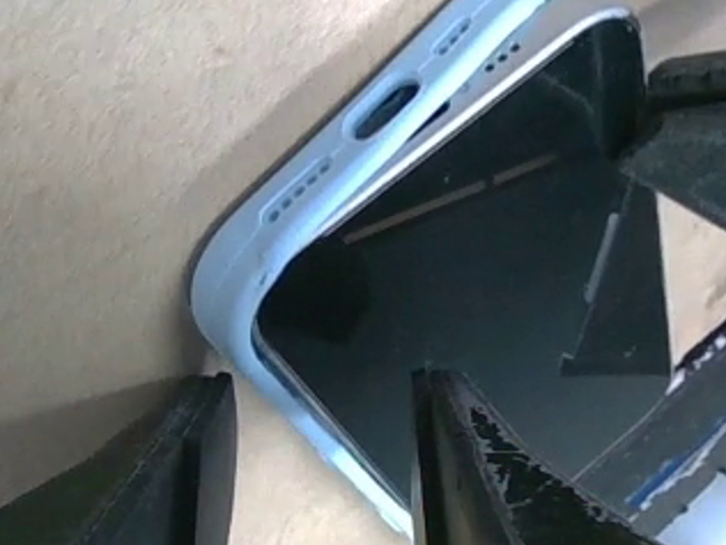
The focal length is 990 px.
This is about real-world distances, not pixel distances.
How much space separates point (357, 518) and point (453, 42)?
12.0cm

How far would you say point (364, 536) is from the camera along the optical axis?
0.226 m

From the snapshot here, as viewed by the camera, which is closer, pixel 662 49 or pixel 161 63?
pixel 161 63

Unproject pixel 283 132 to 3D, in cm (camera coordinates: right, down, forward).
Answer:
(-1.0, -1.9, 13.1)

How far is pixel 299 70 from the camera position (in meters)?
0.127

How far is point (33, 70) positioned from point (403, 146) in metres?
0.050

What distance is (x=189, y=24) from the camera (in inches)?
4.35

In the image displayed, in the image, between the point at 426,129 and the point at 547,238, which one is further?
the point at 547,238

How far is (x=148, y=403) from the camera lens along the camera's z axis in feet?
0.473

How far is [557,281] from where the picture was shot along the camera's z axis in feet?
0.581

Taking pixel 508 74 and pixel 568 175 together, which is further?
pixel 568 175

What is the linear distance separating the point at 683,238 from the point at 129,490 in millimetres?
197

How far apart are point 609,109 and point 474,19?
33 millimetres

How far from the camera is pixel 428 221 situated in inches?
5.64

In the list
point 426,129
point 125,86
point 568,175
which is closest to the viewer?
point 125,86

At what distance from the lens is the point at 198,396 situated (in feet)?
0.427

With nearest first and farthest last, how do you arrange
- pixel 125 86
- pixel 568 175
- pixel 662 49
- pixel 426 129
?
1. pixel 125 86
2. pixel 426 129
3. pixel 568 175
4. pixel 662 49

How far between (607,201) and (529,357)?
1.32 inches

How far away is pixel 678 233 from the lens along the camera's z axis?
25.5cm

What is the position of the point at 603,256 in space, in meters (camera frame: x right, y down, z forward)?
(0.045, -0.003, 0.183)

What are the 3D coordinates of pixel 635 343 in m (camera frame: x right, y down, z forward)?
(0.059, 0.015, 0.213)

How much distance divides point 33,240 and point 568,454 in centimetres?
14.5

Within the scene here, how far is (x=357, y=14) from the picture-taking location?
0.419ft
